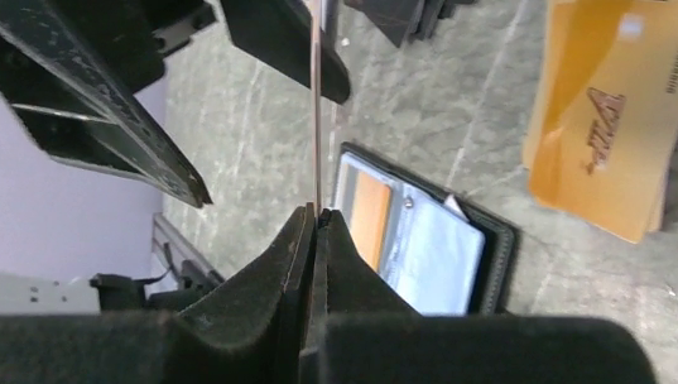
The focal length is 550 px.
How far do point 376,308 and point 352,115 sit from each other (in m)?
0.31

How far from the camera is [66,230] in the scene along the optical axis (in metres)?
0.83

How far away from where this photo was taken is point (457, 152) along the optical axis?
11.53 inches

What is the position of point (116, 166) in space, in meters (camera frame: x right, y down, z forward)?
(-0.076, -0.009, 0.187)

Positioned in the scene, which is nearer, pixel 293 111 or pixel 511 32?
pixel 511 32

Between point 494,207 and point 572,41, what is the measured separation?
9.1 cm

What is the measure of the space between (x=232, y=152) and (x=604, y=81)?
1.443 feet

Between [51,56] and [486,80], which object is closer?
[51,56]

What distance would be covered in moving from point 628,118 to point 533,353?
0.20m

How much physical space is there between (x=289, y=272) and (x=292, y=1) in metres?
0.12

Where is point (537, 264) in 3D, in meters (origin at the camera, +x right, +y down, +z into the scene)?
(0.091, 0.033, 0.254)

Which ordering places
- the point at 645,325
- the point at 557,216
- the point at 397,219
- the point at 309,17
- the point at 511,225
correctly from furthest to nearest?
the point at 397,219 → the point at 511,225 → the point at 557,216 → the point at 645,325 → the point at 309,17

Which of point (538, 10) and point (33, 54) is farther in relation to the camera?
point (538, 10)

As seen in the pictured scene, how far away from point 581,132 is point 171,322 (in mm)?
213

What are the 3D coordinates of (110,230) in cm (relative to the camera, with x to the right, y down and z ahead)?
(-36.1, 6.0, 87.0)

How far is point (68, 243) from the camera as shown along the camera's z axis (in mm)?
839

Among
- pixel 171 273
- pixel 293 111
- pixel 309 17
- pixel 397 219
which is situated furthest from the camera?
pixel 171 273

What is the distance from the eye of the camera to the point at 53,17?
0.513ft

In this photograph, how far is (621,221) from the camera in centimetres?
20.4

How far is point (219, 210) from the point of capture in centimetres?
63.4

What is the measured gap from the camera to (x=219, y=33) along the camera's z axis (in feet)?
2.02

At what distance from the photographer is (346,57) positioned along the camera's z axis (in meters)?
0.38

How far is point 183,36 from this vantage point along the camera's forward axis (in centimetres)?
23.1
